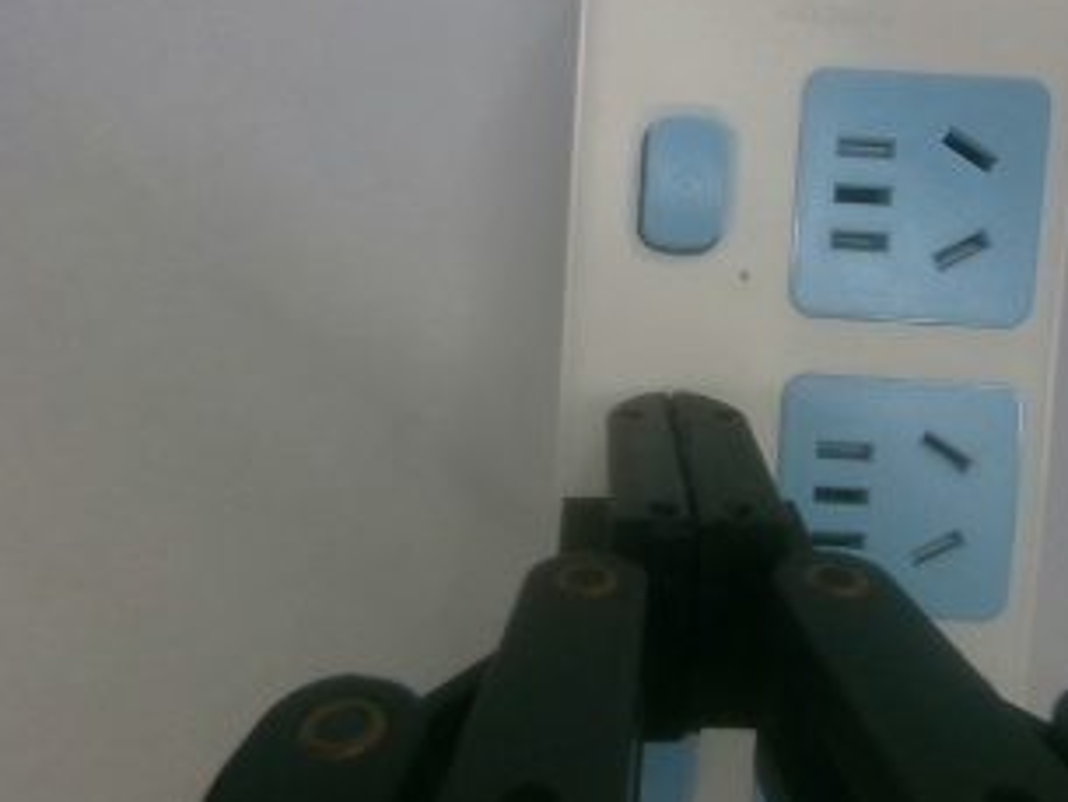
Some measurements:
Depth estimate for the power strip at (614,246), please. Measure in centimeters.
Approx. 10.7 cm.
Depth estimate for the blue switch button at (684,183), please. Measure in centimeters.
Approx. 10.4 cm.
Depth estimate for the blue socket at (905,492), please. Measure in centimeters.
Approx. 10.8 cm.
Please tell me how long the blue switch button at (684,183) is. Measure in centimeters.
Approx. 1.8 cm.
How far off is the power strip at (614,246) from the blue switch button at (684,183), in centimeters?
Approx. 1.3 cm.
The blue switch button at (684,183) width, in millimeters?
Approx. 11 mm.
